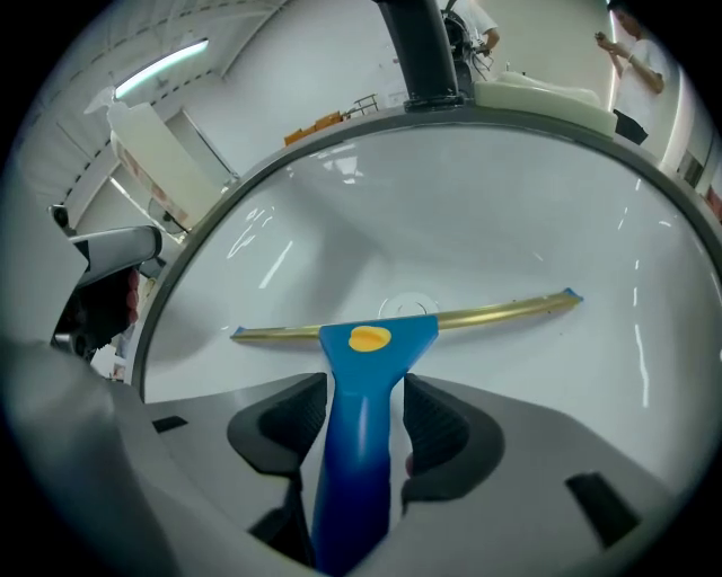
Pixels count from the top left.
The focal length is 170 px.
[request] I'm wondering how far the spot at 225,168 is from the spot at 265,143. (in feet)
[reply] 3.5 feet
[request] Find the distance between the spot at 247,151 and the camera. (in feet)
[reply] 8.8 feet
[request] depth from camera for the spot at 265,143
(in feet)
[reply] 9.3 feet
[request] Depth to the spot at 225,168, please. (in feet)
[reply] 8.4 feet
